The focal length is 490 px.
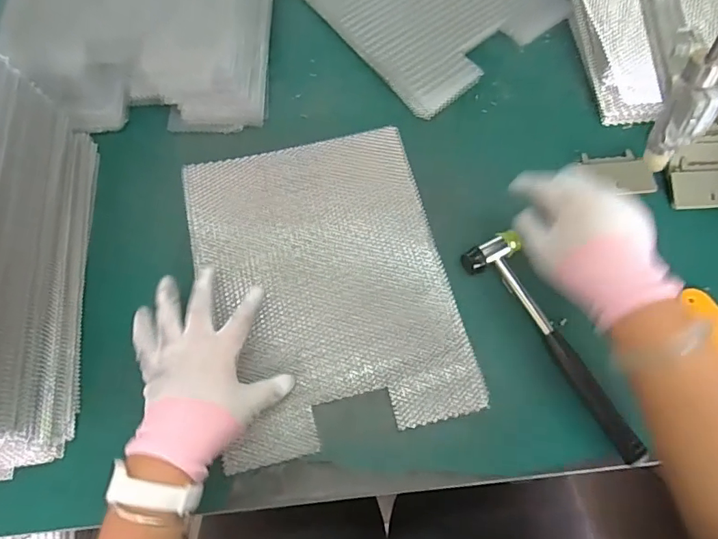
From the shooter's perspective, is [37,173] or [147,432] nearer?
[147,432]

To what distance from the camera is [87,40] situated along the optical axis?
0.532 metres

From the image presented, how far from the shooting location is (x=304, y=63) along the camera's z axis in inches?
23.84

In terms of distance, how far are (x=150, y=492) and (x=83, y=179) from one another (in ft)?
1.179

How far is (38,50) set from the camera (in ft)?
1.647

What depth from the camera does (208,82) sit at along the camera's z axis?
51.0 cm

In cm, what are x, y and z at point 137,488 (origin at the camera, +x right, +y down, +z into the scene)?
(-16.1, 15.9, 35.5)

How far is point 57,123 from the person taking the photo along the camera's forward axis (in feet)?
1.675

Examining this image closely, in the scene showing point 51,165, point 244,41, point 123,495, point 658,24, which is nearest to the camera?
point 658,24

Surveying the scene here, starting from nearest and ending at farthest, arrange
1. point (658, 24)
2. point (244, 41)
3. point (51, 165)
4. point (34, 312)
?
point (658, 24) < point (34, 312) < point (51, 165) < point (244, 41)

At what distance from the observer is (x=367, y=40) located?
2.029 feet

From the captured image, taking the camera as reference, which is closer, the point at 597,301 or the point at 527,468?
the point at 597,301

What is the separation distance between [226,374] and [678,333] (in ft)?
1.177

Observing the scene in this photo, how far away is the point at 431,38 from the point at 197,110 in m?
0.303

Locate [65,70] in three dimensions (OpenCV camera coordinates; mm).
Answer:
(-308, -209, 513)

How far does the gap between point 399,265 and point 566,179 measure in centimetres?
18.0

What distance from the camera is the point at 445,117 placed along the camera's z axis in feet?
1.912

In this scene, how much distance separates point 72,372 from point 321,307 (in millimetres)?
246

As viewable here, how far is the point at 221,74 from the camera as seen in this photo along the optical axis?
0.513m

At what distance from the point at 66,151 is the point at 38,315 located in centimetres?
18.5

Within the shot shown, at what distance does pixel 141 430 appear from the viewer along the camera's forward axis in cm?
38.5

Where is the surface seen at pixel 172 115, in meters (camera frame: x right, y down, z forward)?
(-0.215, -0.178, 0.563)

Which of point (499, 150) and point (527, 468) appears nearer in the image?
point (527, 468)
